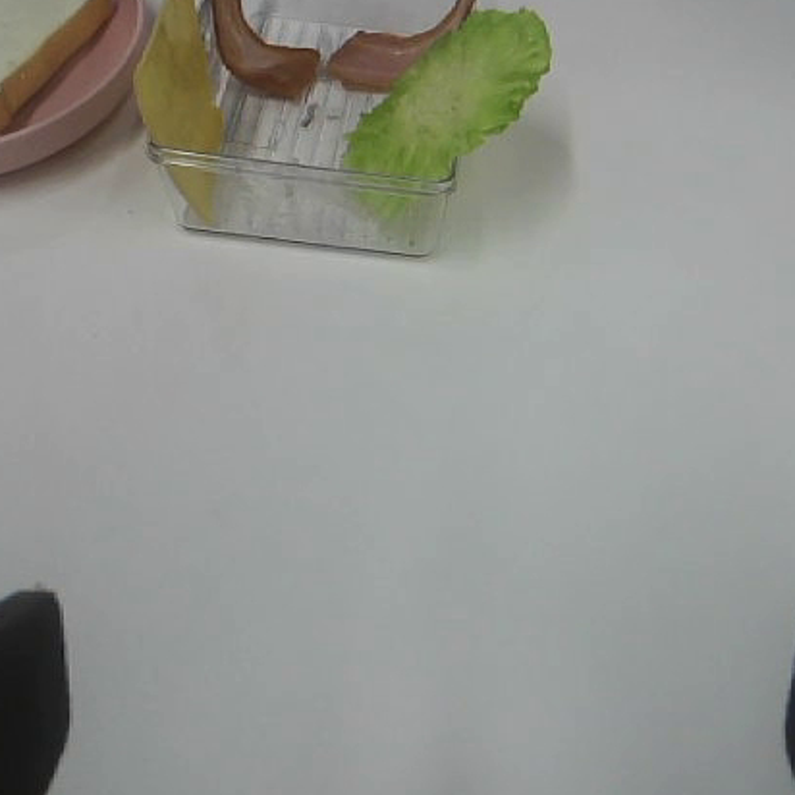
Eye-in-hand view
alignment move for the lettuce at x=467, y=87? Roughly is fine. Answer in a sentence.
Slide 21 millimetres right and 55 millimetres up.
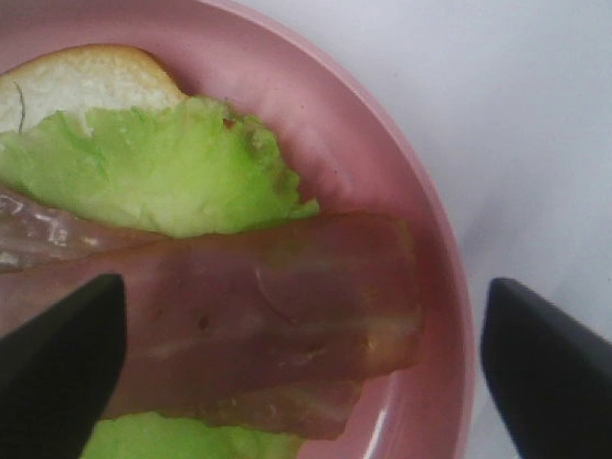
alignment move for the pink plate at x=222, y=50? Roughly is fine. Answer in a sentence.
Slide 25 millimetres left and 47 millimetres up.
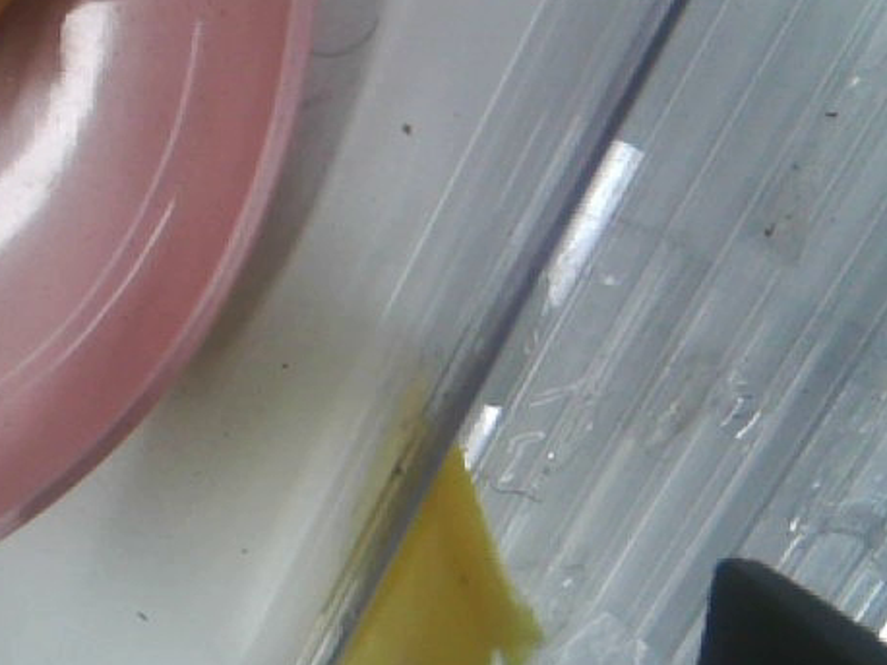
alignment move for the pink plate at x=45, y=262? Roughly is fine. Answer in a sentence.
Slide 47 millimetres left and 33 millimetres up.
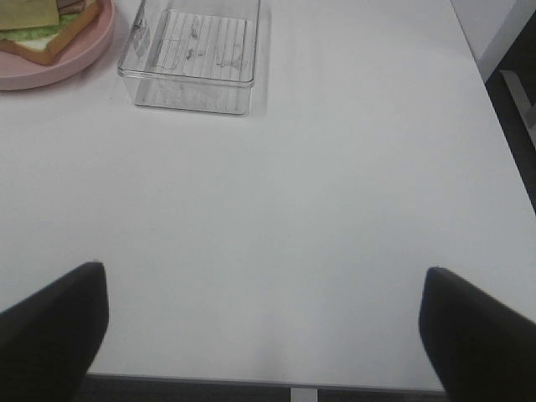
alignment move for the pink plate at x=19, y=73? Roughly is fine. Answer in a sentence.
Slide 253 millimetres left and 24 millimetres up.
